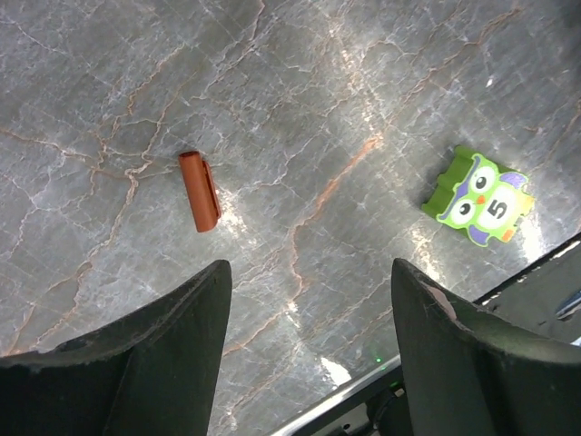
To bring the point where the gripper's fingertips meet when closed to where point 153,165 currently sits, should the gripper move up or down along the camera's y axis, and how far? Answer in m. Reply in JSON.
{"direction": "up", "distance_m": 0.045}

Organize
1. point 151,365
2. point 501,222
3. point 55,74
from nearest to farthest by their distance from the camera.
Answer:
point 151,365 → point 55,74 → point 501,222

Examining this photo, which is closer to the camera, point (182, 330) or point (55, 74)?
point (182, 330)

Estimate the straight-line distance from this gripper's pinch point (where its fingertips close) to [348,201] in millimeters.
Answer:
99

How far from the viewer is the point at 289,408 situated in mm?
297

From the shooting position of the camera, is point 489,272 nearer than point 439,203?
No

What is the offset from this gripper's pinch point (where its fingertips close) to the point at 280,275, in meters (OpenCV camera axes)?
(-0.014, 0.017, 0.099)

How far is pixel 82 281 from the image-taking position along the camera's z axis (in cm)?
21.8

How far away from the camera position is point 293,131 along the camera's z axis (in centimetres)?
21.4

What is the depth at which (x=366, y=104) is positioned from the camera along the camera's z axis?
218mm

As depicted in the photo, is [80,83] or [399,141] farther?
[399,141]

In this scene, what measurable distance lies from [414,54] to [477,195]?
0.095 meters

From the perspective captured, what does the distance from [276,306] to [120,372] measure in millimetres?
196

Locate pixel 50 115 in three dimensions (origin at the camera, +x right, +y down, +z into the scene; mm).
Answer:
(-109, -46, 184)

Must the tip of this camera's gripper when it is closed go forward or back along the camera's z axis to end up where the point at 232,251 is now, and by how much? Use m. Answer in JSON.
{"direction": "forward", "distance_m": 0.085}

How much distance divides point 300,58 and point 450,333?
0.530ft

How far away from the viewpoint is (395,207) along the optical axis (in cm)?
25.0

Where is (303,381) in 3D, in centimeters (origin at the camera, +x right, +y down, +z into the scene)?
(1.0, 12.2, 29.1)

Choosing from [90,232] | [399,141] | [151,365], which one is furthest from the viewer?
[399,141]

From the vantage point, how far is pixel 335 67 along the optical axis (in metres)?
0.206

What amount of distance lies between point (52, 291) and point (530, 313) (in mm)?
355

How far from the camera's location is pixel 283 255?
0.798ft

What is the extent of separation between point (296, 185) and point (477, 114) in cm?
12.3

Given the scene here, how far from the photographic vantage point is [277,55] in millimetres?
197

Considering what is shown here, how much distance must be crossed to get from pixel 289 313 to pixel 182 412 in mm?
171

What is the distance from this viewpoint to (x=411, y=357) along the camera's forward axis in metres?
0.112

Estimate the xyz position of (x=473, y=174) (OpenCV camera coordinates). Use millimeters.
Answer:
(112, -26, 233)
